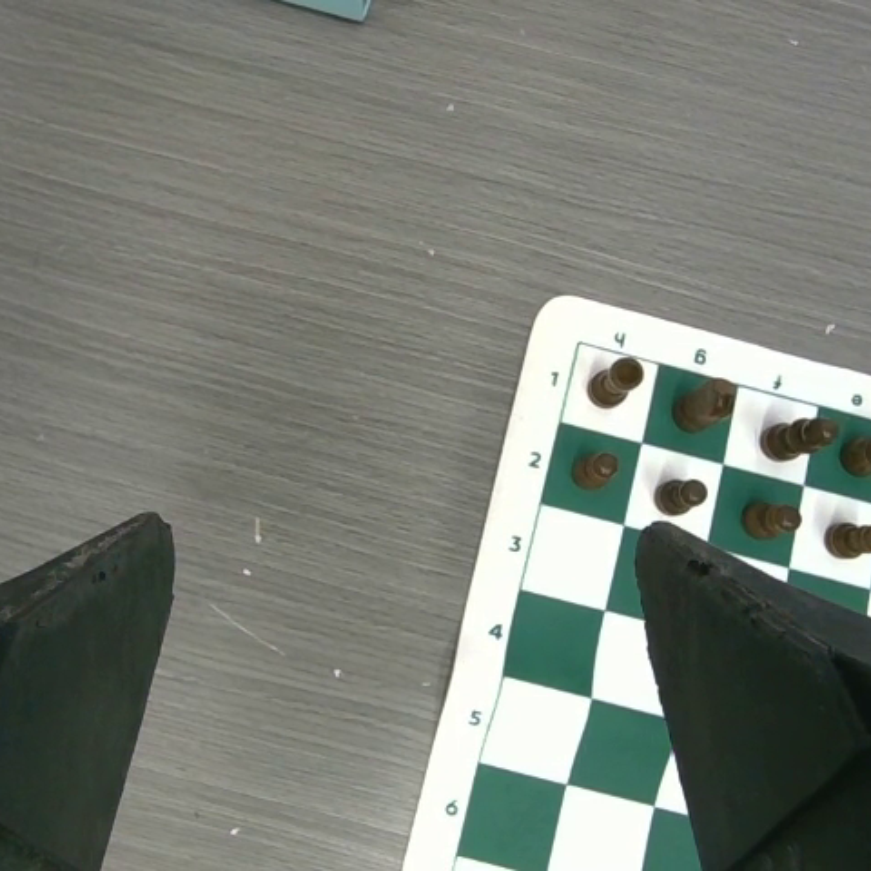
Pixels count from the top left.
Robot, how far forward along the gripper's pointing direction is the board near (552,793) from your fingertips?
0.4 in.
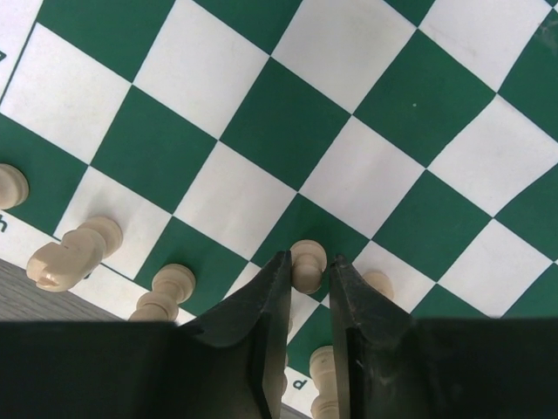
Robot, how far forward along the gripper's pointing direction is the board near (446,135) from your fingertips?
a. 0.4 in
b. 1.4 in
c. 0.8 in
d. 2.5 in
b.
